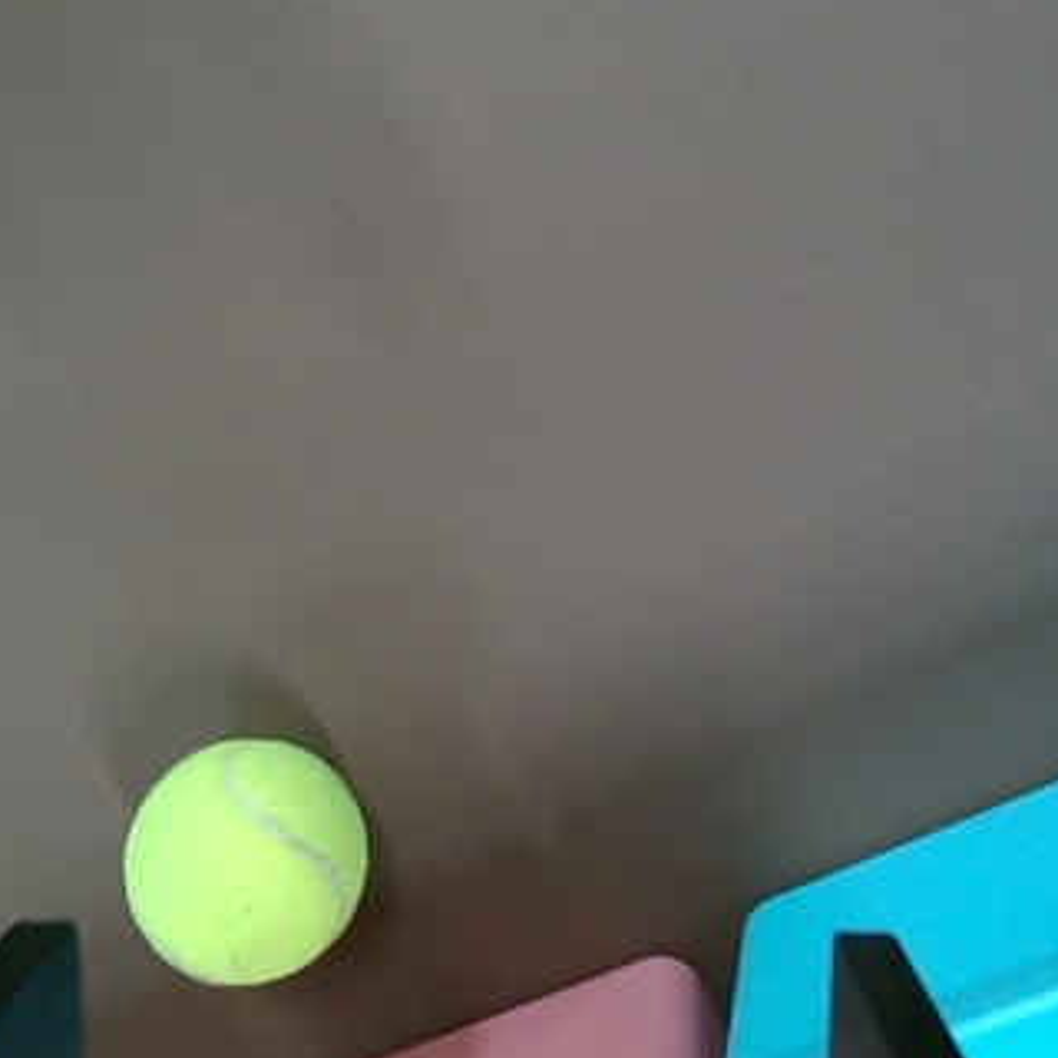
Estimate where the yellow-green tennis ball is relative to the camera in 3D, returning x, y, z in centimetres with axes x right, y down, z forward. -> (-8.0, 9.7, 34.0)
